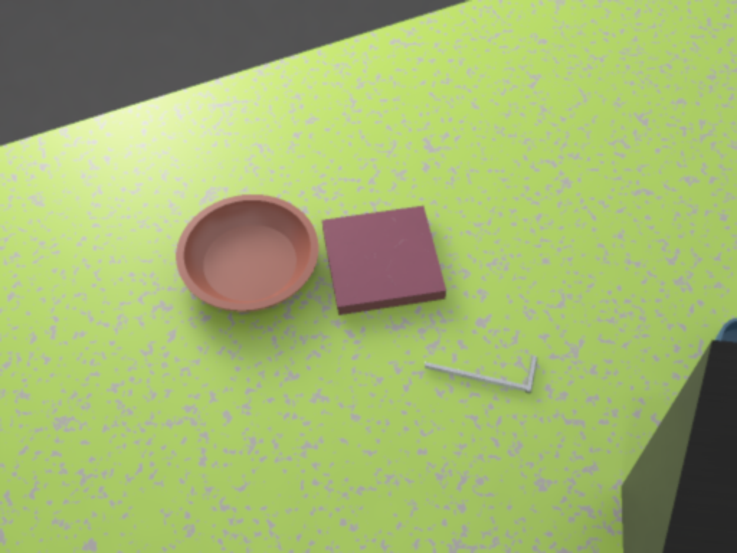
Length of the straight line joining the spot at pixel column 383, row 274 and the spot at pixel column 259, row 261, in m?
0.075 meters
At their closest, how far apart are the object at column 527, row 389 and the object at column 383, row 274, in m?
0.040 meters
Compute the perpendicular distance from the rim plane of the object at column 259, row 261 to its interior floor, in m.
0.013 meters
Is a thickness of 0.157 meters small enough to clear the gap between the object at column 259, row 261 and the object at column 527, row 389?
no
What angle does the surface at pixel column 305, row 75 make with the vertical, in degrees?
90 deg
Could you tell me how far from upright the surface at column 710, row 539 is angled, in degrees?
34 deg
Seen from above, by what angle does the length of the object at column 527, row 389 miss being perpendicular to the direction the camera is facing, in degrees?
15 deg
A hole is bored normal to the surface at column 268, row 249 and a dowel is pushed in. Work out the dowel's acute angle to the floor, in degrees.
90 deg
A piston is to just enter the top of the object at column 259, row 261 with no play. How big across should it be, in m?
0.074 meters
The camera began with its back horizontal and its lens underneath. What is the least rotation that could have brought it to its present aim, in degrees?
34 deg
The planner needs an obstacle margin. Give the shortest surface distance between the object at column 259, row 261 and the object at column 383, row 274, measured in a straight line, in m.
0.006 meters
